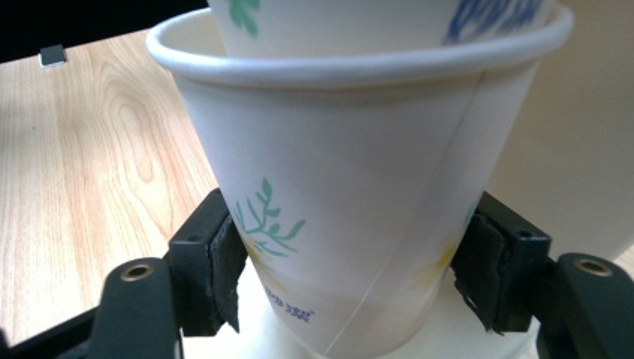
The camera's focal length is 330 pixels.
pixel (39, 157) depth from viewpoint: 21.6 centimeters
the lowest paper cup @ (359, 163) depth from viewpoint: 4.7 centimeters
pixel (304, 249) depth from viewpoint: 6.1 centimeters
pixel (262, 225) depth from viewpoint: 6.1 centimeters
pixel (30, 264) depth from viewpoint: 15.6 centimeters
